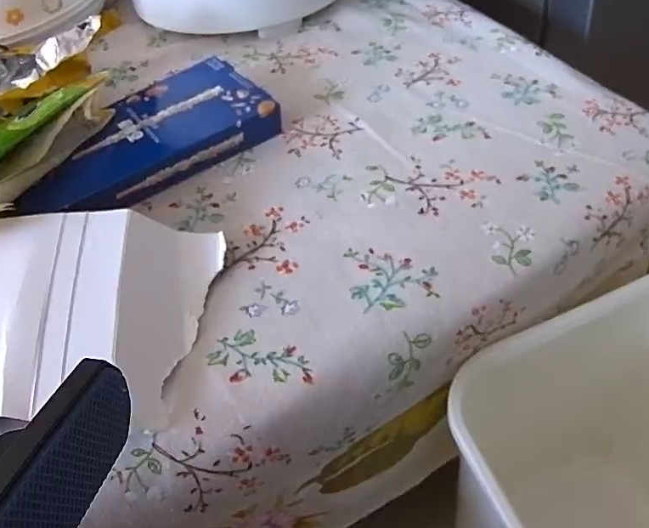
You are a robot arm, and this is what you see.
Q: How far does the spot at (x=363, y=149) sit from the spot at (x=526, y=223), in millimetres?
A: 123
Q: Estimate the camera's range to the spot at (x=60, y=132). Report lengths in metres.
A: 0.347
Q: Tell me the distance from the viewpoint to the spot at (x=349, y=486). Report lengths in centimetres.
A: 34.3
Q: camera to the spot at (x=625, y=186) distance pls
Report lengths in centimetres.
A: 35.0
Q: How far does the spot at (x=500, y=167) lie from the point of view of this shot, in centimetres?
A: 37.4
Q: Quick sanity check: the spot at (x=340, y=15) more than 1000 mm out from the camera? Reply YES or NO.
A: NO
